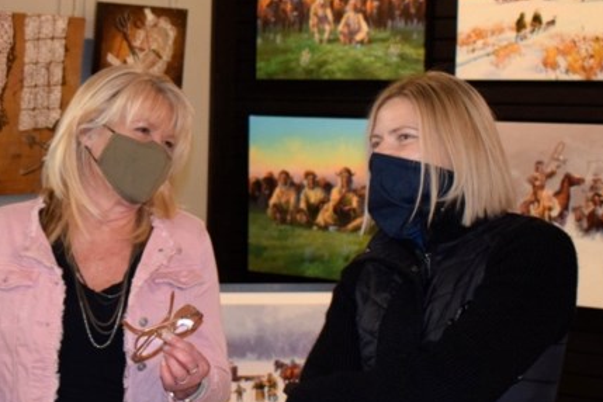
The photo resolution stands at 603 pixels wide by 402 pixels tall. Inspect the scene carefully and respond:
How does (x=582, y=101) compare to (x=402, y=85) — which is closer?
(x=402, y=85)

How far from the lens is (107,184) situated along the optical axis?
2.63 meters

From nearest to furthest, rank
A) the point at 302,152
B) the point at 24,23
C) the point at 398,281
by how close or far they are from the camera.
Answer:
the point at 398,281
the point at 24,23
the point at 302,152

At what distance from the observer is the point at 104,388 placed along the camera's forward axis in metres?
2.52

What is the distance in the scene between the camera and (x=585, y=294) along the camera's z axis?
5430 millimetres

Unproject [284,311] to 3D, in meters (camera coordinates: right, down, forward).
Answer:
(-0.07, 0.43, 5.59)

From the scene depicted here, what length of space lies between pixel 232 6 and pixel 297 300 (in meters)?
1.44

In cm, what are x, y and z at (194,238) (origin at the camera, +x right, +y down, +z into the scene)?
(-21, 7, 272)

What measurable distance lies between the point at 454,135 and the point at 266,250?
150 inches

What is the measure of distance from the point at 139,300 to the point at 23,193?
9.40 ft

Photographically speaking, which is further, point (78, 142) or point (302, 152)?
point (302, 152)

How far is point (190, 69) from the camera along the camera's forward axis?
6148 millimetres

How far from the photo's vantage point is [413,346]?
7.63 feet

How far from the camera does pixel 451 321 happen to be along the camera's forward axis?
233 centimetres

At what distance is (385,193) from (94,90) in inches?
23.3

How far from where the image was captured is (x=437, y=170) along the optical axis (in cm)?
239

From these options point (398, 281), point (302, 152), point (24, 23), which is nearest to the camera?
point (398, 281)

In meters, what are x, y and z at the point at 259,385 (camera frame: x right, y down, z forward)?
(-0.17, 0.73, 5.58)

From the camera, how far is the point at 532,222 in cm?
238

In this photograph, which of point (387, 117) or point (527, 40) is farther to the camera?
point (527, 40)

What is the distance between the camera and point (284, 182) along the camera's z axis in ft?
20.2

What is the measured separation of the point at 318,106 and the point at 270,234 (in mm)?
595

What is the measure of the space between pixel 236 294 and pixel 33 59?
1.21 meters
